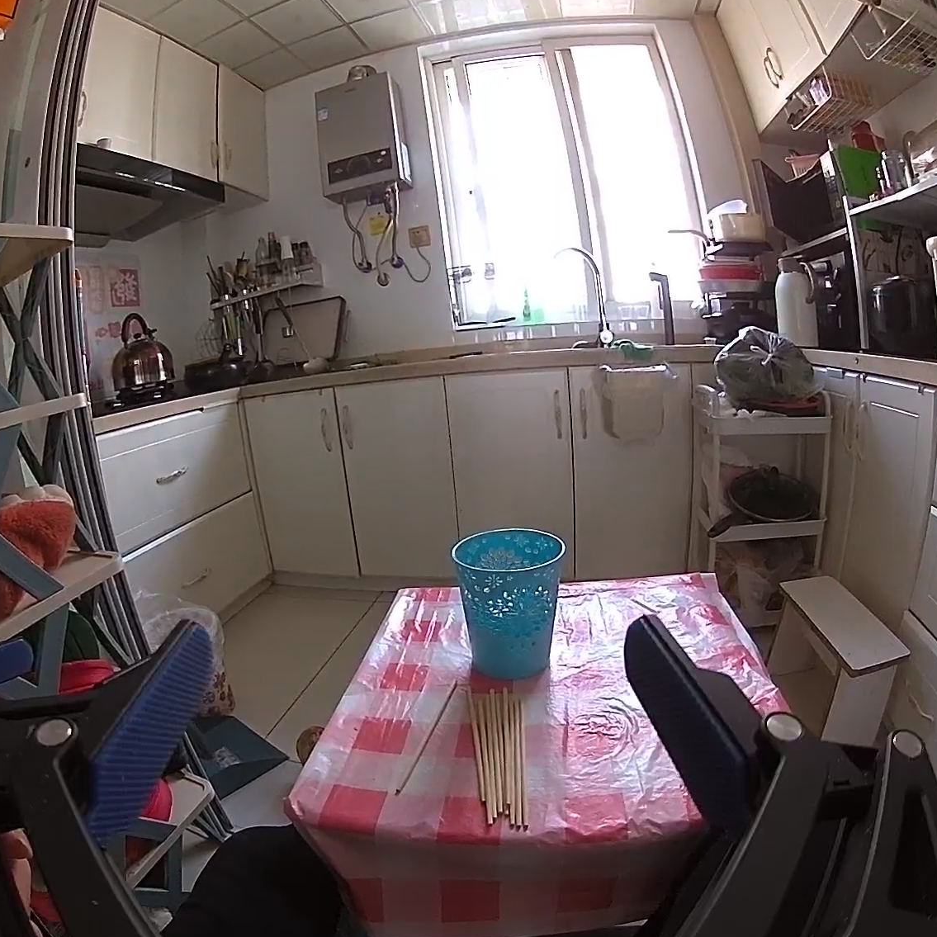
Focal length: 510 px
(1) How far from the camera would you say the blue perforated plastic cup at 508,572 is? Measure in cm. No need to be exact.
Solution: Roughly 55 centimeters from the viewpoint.
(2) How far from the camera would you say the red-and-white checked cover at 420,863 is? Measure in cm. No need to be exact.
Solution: Roughly 37 centimeters from the viewpoint.
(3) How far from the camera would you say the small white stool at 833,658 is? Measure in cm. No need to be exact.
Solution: Roughly 70 centimeters from the viewpoint.
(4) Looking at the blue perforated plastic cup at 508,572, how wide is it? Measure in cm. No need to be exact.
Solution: About 11 centimeters.
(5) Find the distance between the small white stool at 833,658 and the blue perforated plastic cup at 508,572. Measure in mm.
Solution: 767 millimeters or so.
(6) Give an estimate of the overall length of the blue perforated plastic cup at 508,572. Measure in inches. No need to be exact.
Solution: About 8 inches, I think.
